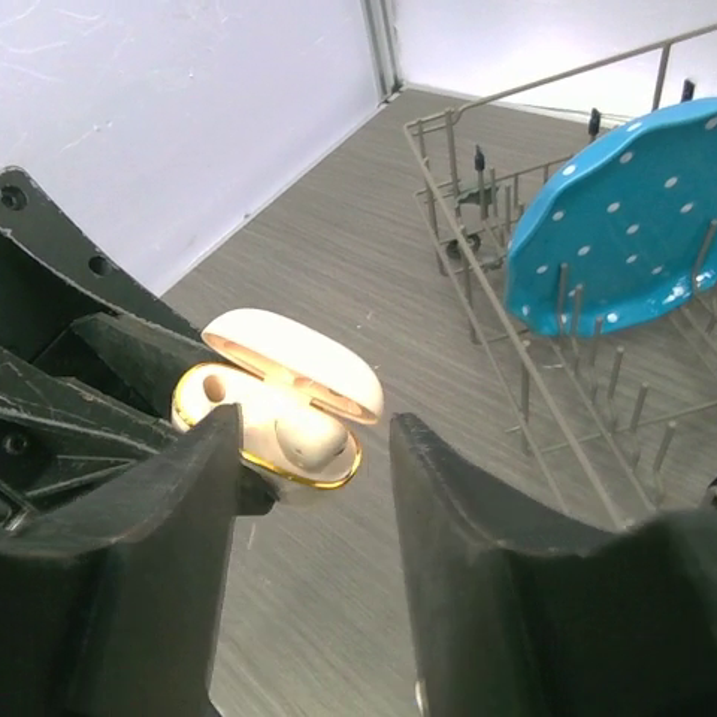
I want to know the distance between the gripper fingertips and the white earbud located at (312, 439). Answer in millimetres.
=> 3 millimetres
Lateral shift needed to align the end effector with the cream-beige charging case located at (299, 384) in millimetres?
=> left: 4 millimetres
